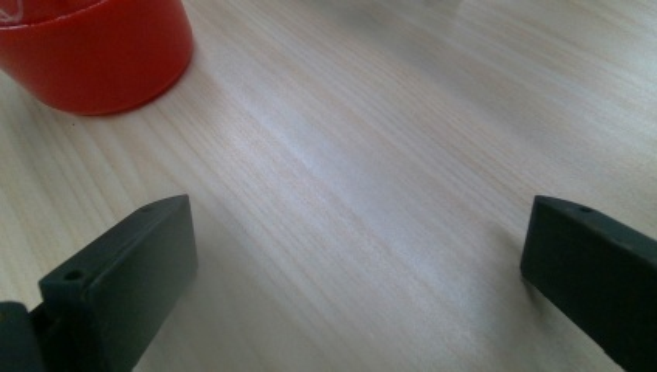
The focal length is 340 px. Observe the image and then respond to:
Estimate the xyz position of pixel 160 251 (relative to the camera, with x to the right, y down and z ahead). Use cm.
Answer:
(-3.4, 1.4, 6.9)

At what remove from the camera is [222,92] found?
127mm

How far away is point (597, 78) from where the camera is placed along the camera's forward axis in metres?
0.130

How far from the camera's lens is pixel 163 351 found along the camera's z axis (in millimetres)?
87

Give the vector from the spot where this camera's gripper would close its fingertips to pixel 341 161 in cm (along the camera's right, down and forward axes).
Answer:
(-0.4, -1.4, 0.1)

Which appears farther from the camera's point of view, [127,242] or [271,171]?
[271,171]

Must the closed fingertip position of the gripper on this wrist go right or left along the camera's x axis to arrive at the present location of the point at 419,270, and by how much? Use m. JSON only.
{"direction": "right", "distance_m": 0.017}

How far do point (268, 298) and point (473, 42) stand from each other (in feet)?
0.417

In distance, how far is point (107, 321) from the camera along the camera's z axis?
54mm

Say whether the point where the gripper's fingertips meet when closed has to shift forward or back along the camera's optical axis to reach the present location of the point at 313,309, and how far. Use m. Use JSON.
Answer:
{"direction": "back", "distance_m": 0.020}

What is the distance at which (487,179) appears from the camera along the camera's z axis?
0.111 m

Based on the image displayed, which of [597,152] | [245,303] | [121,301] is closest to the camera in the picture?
[121,301]

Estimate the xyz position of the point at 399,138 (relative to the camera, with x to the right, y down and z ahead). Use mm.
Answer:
(25, -16, 118)

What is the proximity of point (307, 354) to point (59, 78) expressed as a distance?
0.361ft

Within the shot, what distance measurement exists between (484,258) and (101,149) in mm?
130

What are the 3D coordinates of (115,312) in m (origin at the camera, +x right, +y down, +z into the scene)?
(-0.036, 0.021, 0.056)

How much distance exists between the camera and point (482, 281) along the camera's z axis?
0.096 meters

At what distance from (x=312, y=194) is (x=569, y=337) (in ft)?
0.266

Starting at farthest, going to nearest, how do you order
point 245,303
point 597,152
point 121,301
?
point 597,152
point 245,303
point 121,301

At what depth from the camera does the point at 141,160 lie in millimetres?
114

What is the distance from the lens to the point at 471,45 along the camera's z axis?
0.454 feet

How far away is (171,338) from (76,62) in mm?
85

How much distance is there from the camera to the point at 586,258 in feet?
0.212

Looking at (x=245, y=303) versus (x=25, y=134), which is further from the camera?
(x=25, y=134)

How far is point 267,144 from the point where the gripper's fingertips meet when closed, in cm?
3.6
